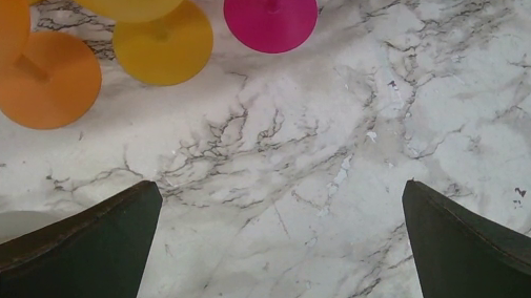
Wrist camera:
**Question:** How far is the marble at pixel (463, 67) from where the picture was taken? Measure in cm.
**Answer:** 34.8 cm

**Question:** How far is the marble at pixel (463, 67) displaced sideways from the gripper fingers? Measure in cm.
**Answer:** 14.5 cm right

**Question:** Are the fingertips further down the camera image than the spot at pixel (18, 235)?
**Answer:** no

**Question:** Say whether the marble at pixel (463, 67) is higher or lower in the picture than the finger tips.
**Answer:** higher

